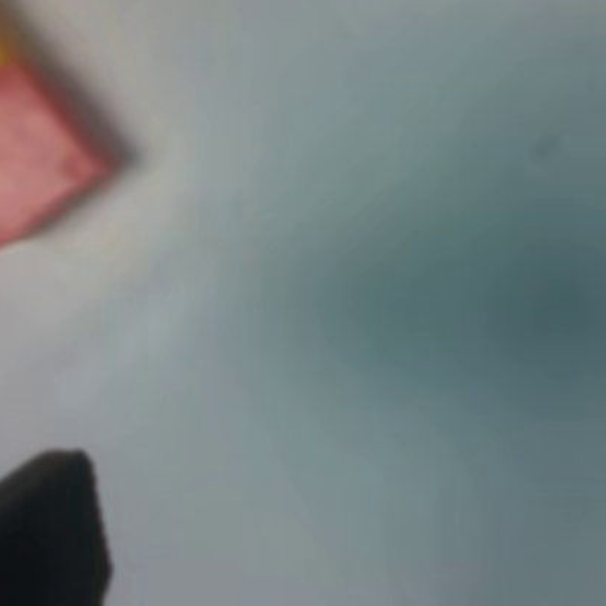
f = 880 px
tool tip to the red cube near (27, 159) along axis	14.8 cm
the red cube near (27, 159) L/R of the jaws	left
in-hand camera vertical offset from the gripper's centerline to the red cube near (27, 159)	up by 0.3 cm
